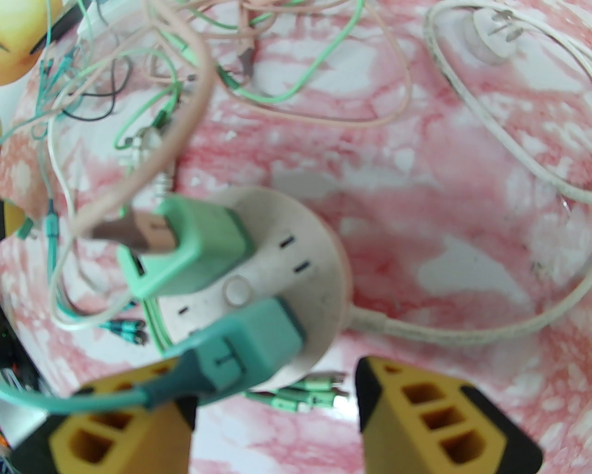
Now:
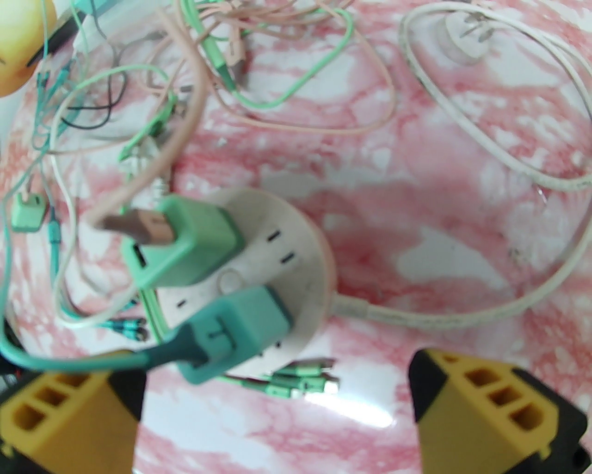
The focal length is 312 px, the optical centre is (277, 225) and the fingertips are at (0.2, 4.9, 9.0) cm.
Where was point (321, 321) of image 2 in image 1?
[335, 335]
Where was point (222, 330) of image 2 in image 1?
[230, 354]
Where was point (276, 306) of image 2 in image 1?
[289, 320]
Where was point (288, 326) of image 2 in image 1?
[301, 343]
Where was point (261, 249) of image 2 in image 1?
[273, 255]
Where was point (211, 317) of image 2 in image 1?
[218, 339]
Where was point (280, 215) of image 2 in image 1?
[293, 219]
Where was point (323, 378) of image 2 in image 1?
[333, 393]
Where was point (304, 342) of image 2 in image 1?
[316, 358]
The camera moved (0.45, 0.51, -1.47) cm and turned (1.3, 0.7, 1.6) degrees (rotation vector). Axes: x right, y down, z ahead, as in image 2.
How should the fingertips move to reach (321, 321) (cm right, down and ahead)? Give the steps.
In image 1: (335, 335)
Lens distortion: too large to triangulate
Depth ≈ 13.8 cm
Right of the camera ≈ 2.1 cm
Down from the camera ≈ 4.4 cm
Offset = (right, down, depth) - fingertips = (2.1, 4.4, 13.8) - (0.2, 4.9, 9.0) = (1.9, -0.5, 4.8) cm
Is that point where the fingertips would close? no
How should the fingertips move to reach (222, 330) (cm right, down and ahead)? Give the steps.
In image 1: (230, 354)
Lens distortion: too large to triangulate
Depth ≈ 10.1 cm
Right of the camera ≈ -1.9 cm
Down from the camera ≈ 3.6 cm
Offset = (right, down, depth) - fingertips = (-1.9, 3.6, 10.1) - (0.2, 4.9, 9.0) = (-2.1, -1.3, 1.1) cm
Is that point where the fingertips would close? no
